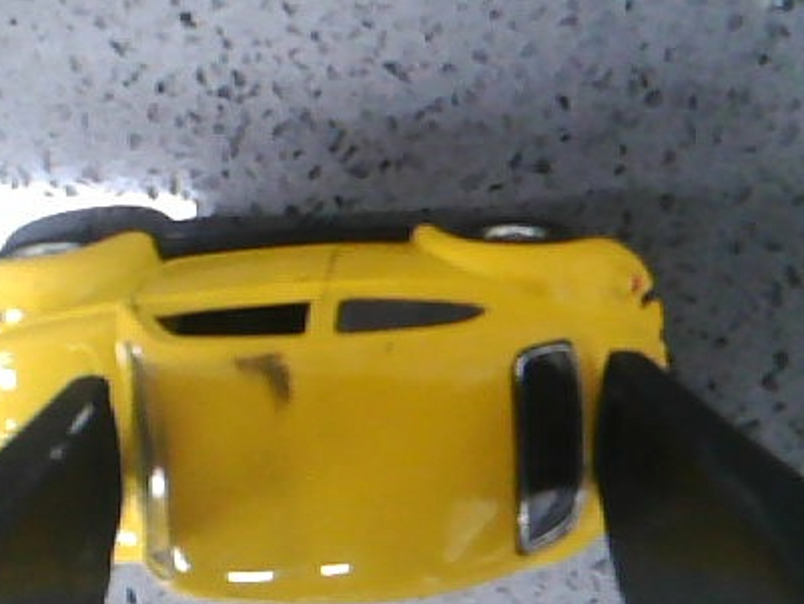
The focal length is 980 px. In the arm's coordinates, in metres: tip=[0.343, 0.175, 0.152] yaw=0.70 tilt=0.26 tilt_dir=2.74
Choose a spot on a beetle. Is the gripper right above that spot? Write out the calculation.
Beetle: at (337, 414)
Spot straight below the gripper: (373, 440)
Gap right in the image ≈ -0.005 m
Gap up in the image ≈ 0.004 m
Image right, in the arm's axes = (cos(yaw), sin(yaw)) = (cos(0.70), sin(0.70)) = (0.765, 0.644)
Image up, in the arm's axes = (-sin(yaw), cos(yaw)) = (-0.644, 0.765)
Move = gap right × image right + gap up × image up = -0.005 × (0.765, 0.644) + 0.004 × (-0.644, 0.765) = (-0.006, 0.000) m
New position = tip + move = (0.343, 0.175) + (-0.006, 0.000) = (0.337, 0.175) m
Length of the move = √((-0.006)² + 0.000²) = 0.006 m
Lined up (within 0.02 m)? 0.006 < 0.02, so yes
